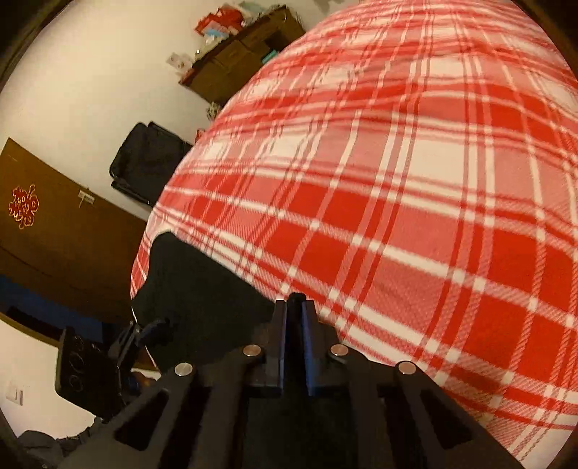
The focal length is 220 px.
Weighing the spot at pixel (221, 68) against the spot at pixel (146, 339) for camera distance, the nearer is the spot at pixel (146, 339).
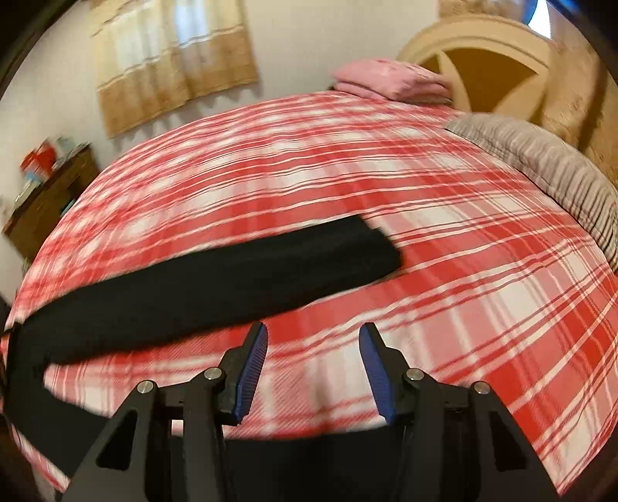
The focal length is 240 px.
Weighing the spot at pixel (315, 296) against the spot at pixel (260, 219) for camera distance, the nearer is the spot at pixel (315, 296).
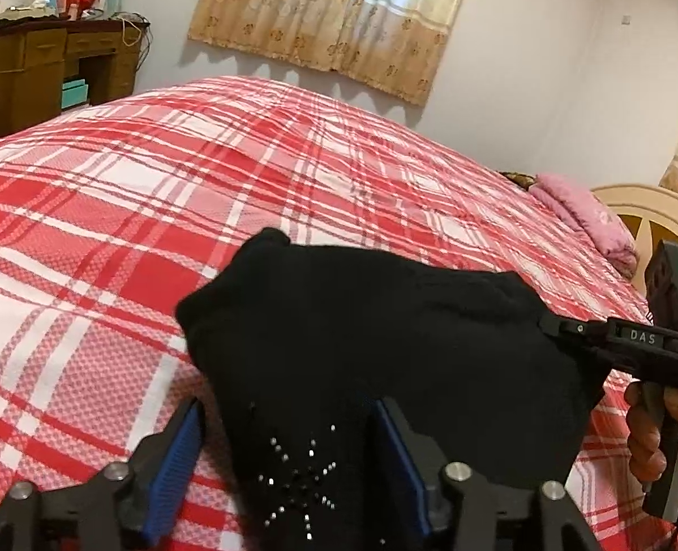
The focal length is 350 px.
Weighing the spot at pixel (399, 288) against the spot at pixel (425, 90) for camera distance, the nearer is the spot at pixel (399, 288).
